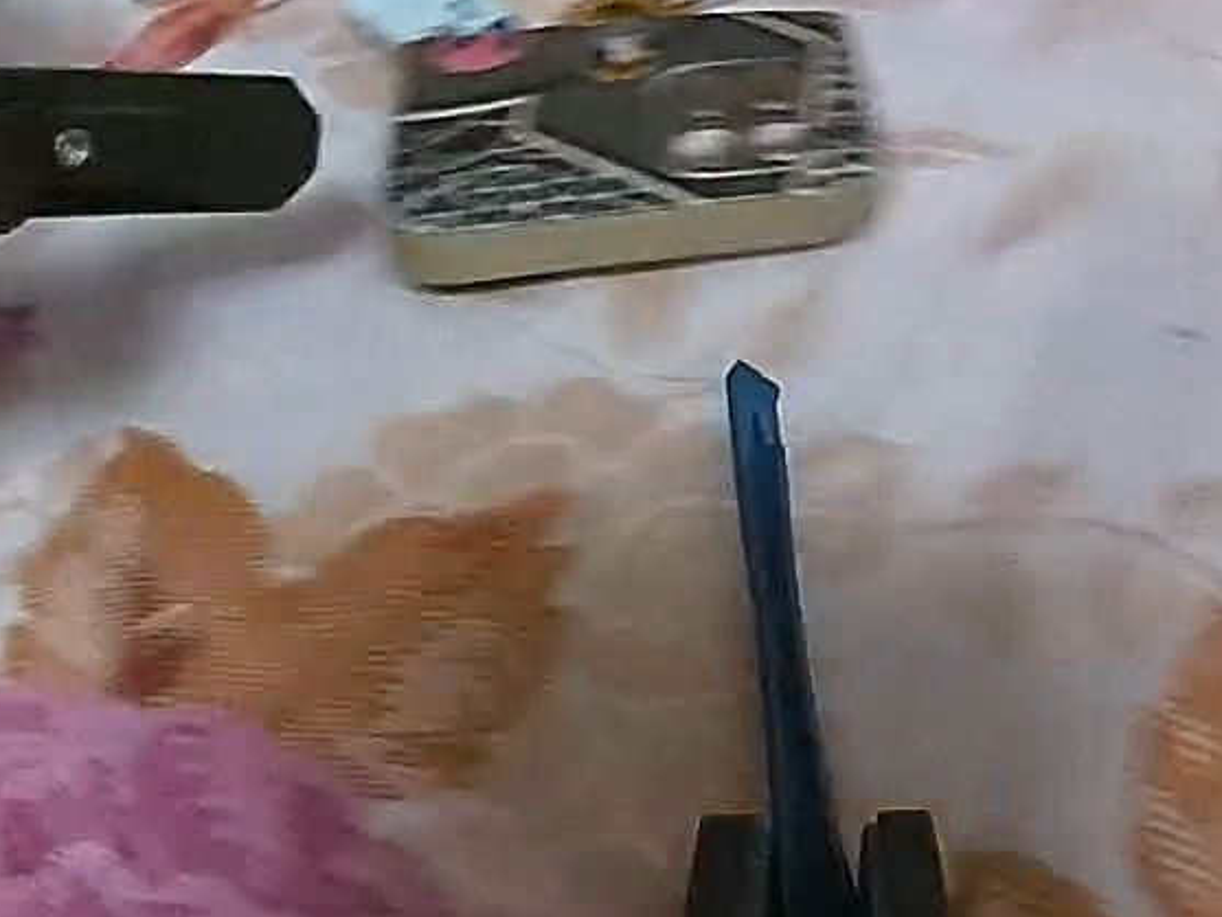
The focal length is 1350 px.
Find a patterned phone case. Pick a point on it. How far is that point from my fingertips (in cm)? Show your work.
Where the fingertips would meet: at (804, 877), depth ≈ 12.9 cm
Patterned phone case: at (635, 143), depth ≈ 18.9 cm
Ahead = object depth - fingertip depth = 18.9 - 12.9 = 6.0 cm
Right of the fingertips ≈ -2.4 cm
Down from the fingertips ≈ -8.9 cm
Straight-line distance = √(ahead² + right² + down²) = √(6.0² + (-2.4)² + (-8.9)²) = 11.0 cm
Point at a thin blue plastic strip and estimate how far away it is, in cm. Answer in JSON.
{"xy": [771, 582], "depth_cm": 14.4}
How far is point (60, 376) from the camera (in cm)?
17.4
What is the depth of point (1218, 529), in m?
0.14
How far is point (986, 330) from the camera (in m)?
0.17
